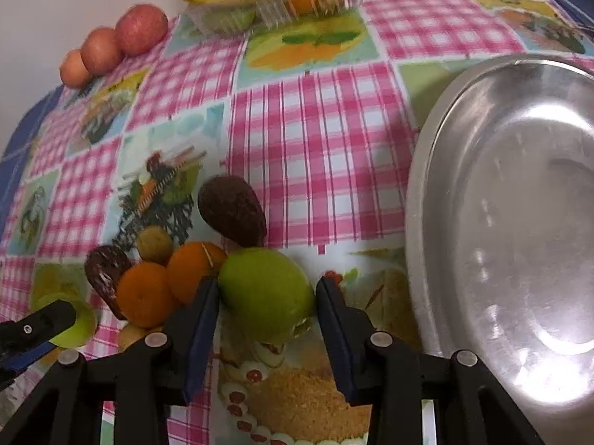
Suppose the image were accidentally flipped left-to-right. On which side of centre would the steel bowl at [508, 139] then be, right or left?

Left

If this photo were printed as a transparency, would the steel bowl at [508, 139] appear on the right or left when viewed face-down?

Left

